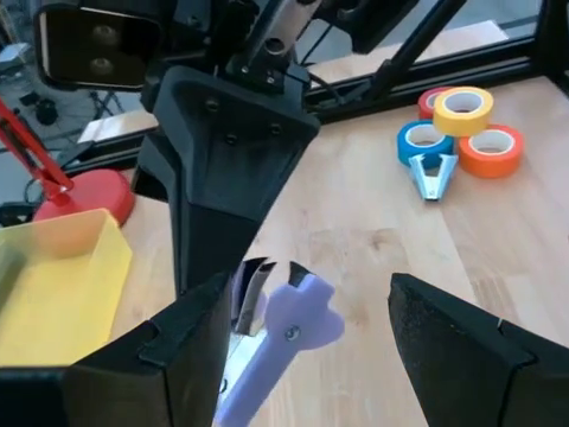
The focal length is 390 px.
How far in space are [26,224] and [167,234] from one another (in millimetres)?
170

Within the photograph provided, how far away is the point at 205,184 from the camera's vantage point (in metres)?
0.135

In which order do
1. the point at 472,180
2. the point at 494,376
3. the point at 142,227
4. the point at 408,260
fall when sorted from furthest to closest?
1. the point at 142,227
2. the point at 472,180
3. the point at 408,260
4. the point at 494,376

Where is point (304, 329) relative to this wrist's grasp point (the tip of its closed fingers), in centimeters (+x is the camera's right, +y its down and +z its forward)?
(-0.1, 1.4, 0.5)

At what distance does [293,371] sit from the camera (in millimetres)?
328

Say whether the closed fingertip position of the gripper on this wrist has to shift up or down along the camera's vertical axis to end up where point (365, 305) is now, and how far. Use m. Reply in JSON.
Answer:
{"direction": "down", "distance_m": 0.064}

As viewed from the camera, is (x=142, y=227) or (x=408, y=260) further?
(x=142, y=227)

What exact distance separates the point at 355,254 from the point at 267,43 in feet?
0.956

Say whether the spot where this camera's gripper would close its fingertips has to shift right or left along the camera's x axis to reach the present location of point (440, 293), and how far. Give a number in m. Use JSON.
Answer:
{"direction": "right", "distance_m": 0.030}

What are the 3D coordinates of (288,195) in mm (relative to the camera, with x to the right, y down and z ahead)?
(5, -23, 475)

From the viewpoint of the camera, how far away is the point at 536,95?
0.486 metres

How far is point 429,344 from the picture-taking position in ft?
0.273

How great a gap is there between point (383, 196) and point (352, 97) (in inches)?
6.66

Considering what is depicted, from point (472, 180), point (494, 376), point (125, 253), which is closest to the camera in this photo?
point (494, 376)

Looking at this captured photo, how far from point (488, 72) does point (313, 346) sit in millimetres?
523

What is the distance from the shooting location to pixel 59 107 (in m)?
2.221

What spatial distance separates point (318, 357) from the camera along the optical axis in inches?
13.08

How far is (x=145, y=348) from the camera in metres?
0.063

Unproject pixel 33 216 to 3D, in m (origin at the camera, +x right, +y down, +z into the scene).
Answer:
(-0.365, 0.004, 0.543)

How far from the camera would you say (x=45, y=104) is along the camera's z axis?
2.162 m

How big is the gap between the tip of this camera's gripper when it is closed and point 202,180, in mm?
54

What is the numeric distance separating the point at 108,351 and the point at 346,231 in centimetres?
36.7

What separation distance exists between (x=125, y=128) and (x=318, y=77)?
13.82 inches

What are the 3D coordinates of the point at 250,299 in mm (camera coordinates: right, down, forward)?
(-11, 28, 125)

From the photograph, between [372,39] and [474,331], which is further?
[372,39]

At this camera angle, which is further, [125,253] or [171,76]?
[125,253]

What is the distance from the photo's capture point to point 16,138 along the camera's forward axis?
43.9 centimetres
